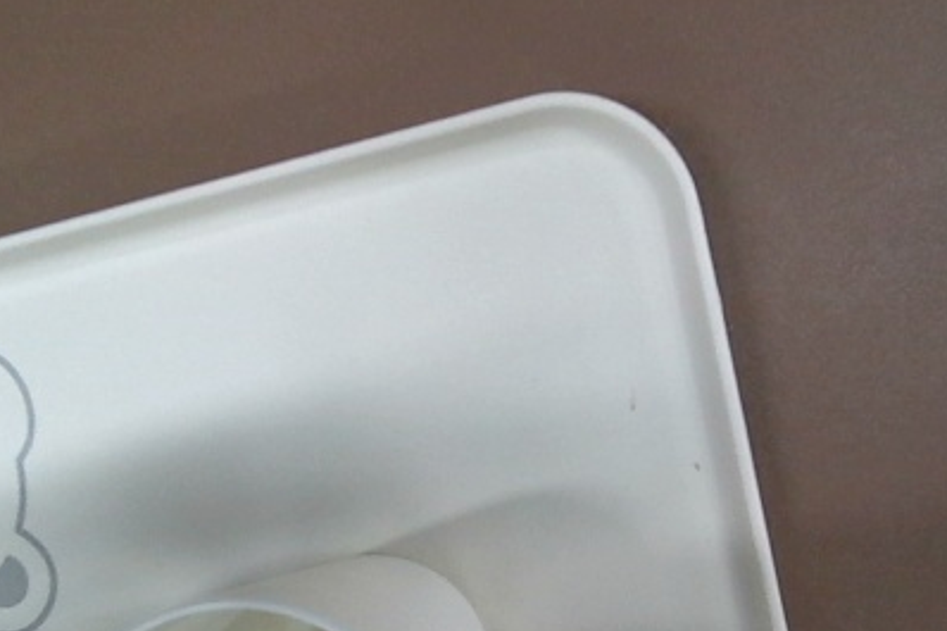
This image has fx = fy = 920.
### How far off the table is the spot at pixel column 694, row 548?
About 0.0 inches

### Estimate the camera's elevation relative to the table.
About 9.1 inches

